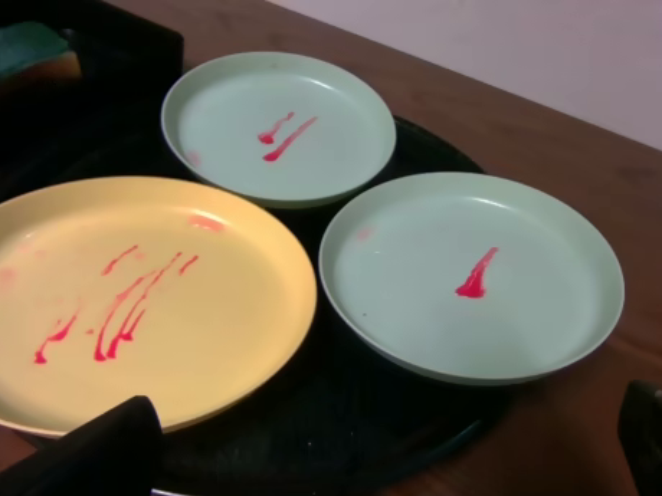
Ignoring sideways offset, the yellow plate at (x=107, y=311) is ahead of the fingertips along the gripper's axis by 0.143 metres.
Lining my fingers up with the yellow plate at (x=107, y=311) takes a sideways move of 0.146 metres to the left.
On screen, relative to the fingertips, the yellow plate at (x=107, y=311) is higher.
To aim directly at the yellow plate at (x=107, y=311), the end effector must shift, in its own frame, down.
